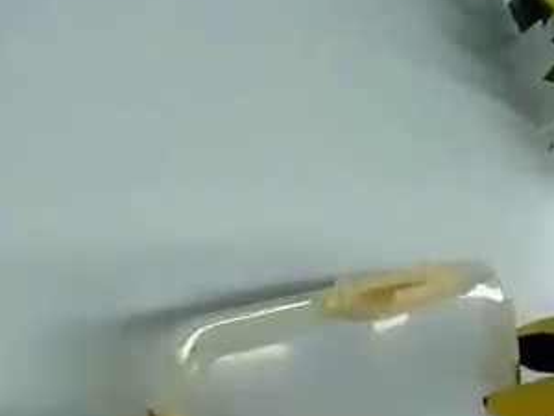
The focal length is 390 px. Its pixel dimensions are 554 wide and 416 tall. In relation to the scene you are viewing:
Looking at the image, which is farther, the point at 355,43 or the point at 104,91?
the point at 355,43

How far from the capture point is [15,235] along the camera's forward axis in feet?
0.50

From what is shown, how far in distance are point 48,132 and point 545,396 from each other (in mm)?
262

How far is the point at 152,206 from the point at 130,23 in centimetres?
11.9

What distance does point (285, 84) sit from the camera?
9.58 inches

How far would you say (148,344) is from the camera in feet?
0.54

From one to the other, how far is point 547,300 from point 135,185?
0.40 m

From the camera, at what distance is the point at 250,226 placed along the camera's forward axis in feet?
0.67

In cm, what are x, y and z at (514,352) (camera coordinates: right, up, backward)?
(13.3, -7.2, -17.6)

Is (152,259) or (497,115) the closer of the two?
(152,259)

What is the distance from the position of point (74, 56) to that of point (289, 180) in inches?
5.63

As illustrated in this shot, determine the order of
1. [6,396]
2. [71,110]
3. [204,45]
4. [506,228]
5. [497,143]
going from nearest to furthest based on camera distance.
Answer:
[6,396] < [71,110] < [204,45] < [506,228] < [497,143]

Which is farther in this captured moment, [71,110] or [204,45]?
[204,45]

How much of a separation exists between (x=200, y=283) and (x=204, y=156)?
0.221 feet

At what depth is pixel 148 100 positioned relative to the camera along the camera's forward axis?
0.20 m

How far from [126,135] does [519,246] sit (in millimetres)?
347

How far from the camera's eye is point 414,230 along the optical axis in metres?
0.26

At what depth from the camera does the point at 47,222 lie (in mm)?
160

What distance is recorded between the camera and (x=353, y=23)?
29.7 centimetres

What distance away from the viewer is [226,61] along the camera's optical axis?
0.23 metres

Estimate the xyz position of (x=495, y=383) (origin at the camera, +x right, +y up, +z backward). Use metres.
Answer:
(0.121, -0.089, -0.173)

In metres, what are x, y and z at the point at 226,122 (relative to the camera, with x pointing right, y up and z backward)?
(-0.028, 0.048, -0.216)

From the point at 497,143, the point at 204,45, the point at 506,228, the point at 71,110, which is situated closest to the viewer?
the point at 71,110
